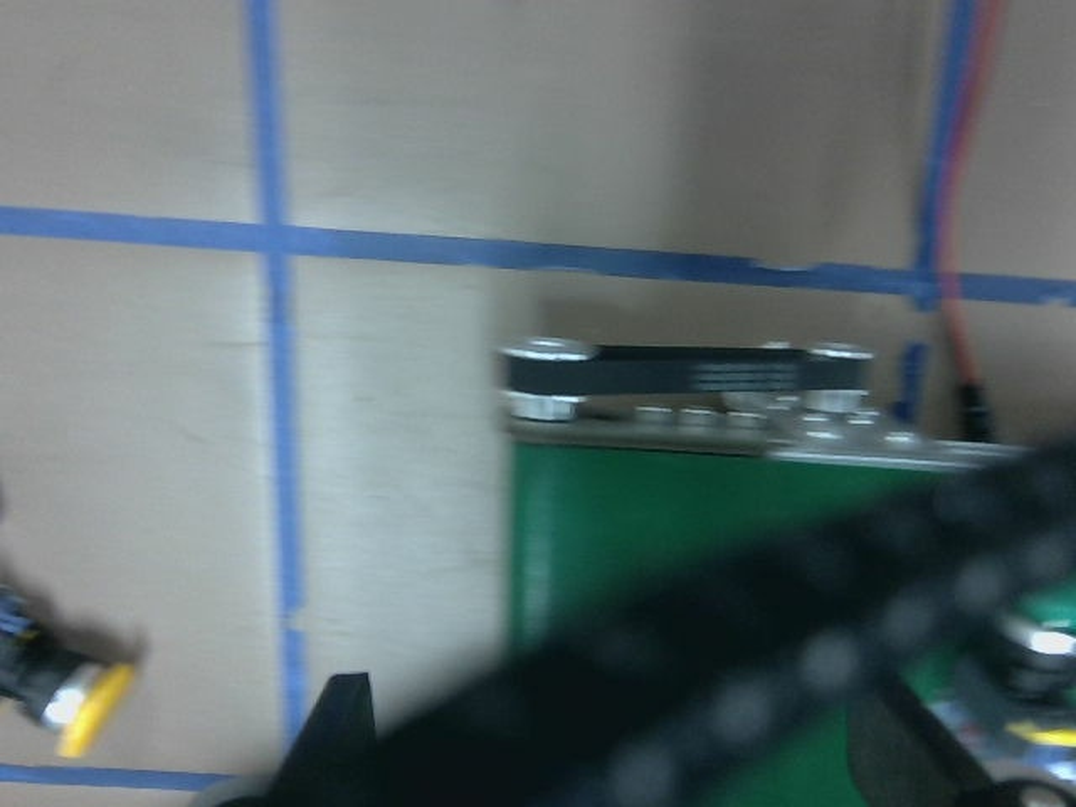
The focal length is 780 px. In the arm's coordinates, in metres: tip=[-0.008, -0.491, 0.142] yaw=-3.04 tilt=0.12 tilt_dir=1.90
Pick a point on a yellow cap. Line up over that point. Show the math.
Yellow cap: at (79, 732)
Spot straight below the gripper: (603, 686)
Error right in the picture ≈ -0.197 m
Error up in the picture ≈ -0.101 m
Picture right, in the arm's axes = (cos(yaw), sin(yaw)) = (cos(-3.04), sin(-3.04)) = (-0.995, -0.101)
Picture up, in the arm's axes = (-sin(yaw), cos(yaw)) = (0.101, -0.995)
Move = error right × picture right + error up × picture up = -0.197 × (-0.995, -0.101) + (-0.101) × (0.101, -0.995) = (0.186, 0.120) m
Goal = tip + move = (-0.008, -0.491) + (0.186, 0.120) = (0.178, -0.371) m
Distance to move = √(0.186² + 0.120²) = 0.221 m
Lined up already (within 0.02 m)? 0.221 ≥ 0.02, so no
